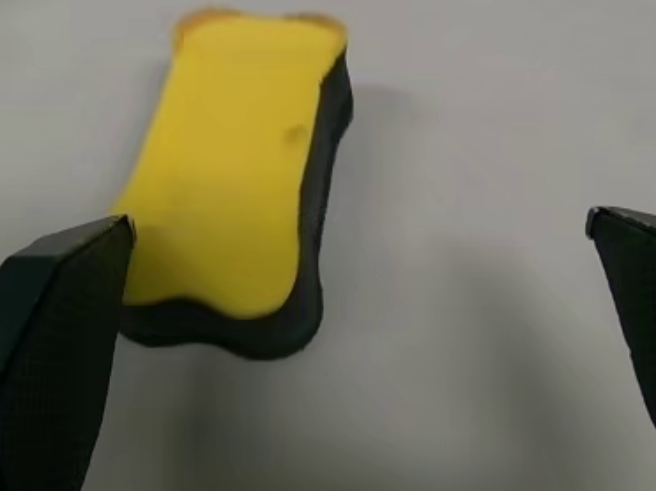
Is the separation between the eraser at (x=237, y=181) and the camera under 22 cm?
Yes.
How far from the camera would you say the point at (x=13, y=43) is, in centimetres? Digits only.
16.5
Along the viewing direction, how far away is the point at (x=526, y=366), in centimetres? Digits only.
12.7
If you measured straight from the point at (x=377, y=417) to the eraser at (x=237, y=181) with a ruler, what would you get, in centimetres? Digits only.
4.7
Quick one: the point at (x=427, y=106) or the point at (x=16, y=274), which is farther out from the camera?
point at (x=427, y=106)
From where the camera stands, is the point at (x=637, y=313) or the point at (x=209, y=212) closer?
point at (x=637, y=313)
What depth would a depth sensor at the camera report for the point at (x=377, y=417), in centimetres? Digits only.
12.2
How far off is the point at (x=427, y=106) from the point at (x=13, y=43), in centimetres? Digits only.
10.3
